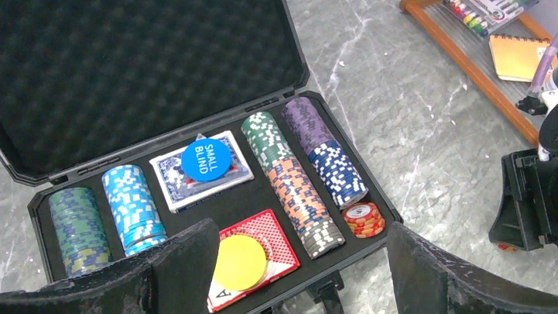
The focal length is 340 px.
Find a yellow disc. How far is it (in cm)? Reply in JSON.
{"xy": [240, 269], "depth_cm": 29.6}
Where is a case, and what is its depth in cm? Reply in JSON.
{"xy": [121, 77], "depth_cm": 35.9}
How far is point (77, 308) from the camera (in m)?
0.061
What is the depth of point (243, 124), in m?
0.380
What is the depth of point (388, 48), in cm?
53.2
